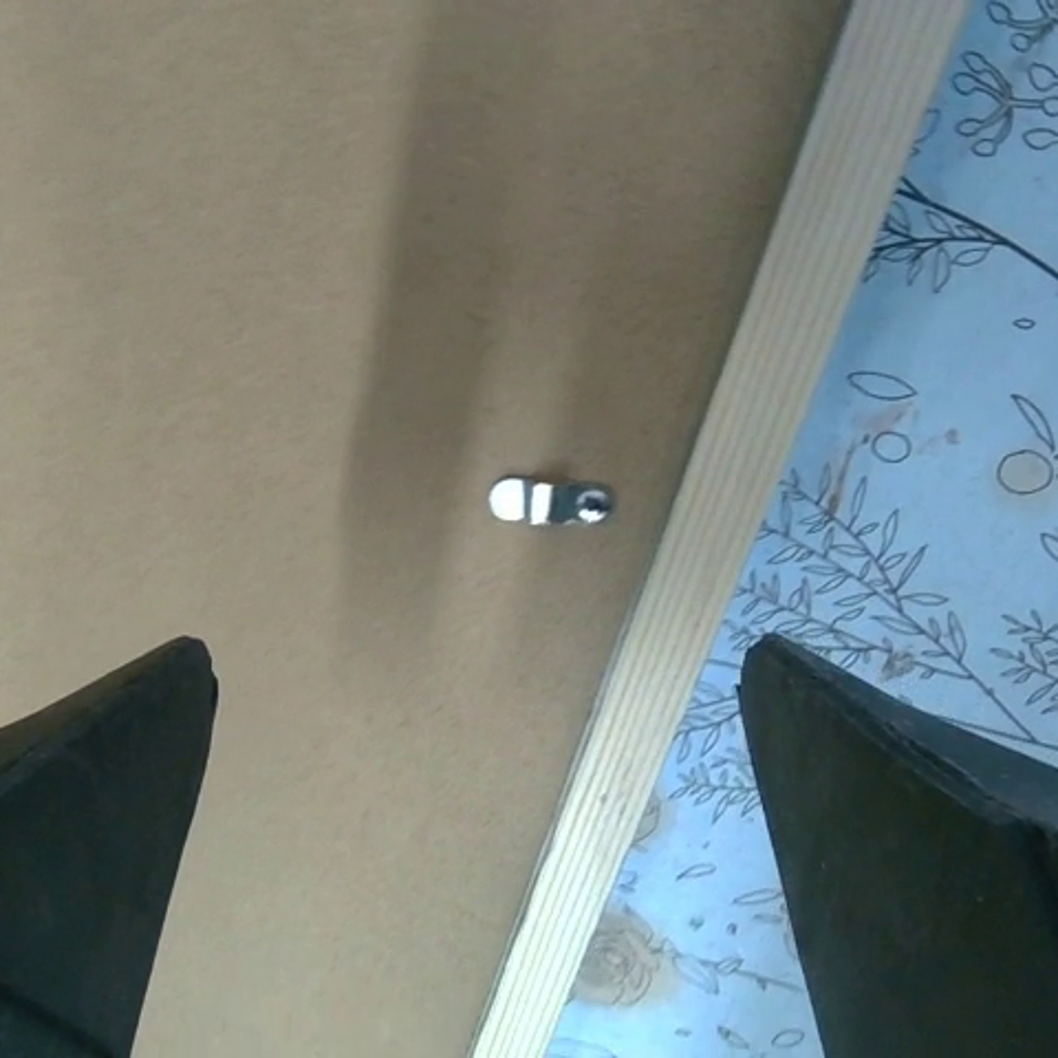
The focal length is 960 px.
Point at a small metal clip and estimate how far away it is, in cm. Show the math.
Location: (532, 501)
Edge pixels: (490, 500), (613, 500)
Apparent span = 613 - 490 = 123 px
True span ≈ 2.3 cm
Depth = focal length × true span / apparent span = 960 × 2.3 / 123 = 18.0 cm
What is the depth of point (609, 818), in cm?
18.9
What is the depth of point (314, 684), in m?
0.211
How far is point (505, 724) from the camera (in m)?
0.199
